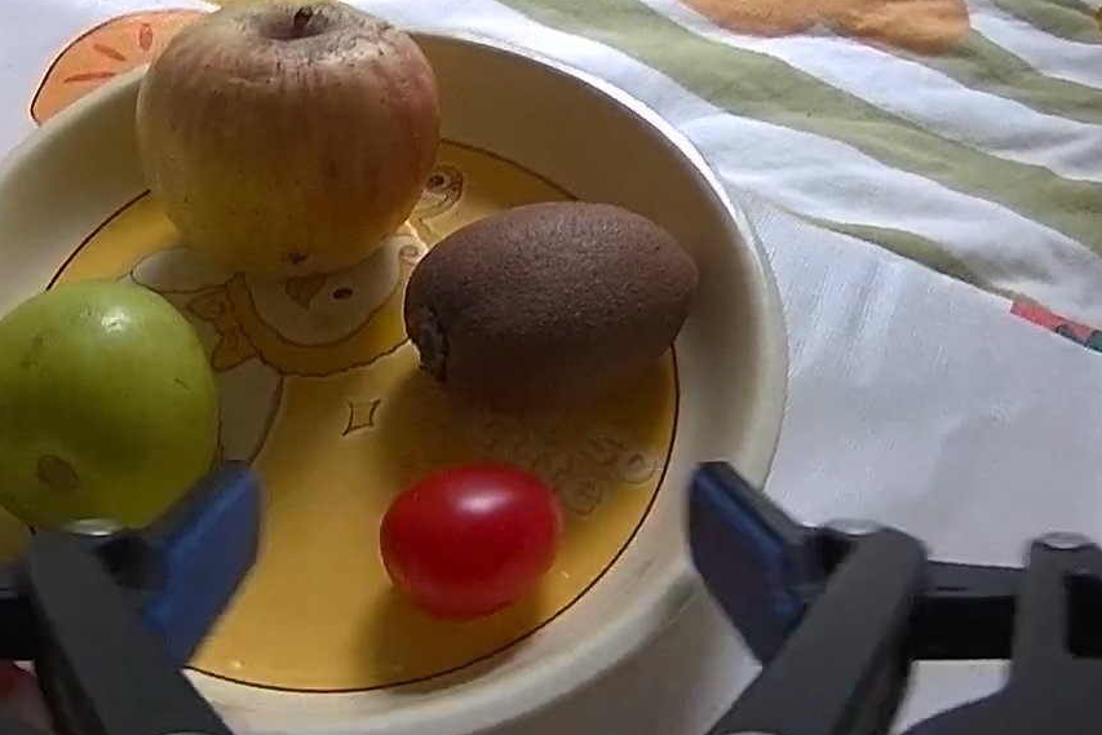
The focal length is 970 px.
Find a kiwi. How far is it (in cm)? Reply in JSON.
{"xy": [549, 291], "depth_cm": 19.7}
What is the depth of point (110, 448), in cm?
16.7
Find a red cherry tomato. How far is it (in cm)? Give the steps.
Position in the image: (473, 540)
Endpoints: (393, 579), (554, 498)
Span in pixels = sqrt((554 - 393)^2 + (579 - 498)^2) = 180 px
Actual span: about 3.3 cm
Distance from the camera = focal length * actual span / span in pixels = 970 * 3.3 / 180 = 17.8 cm
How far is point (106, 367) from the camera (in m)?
0.17
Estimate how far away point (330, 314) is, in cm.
23.6
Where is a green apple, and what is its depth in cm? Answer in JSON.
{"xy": [88, 399], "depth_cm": 16.6}
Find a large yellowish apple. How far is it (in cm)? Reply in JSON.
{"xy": [287, 147], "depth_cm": 20.3}
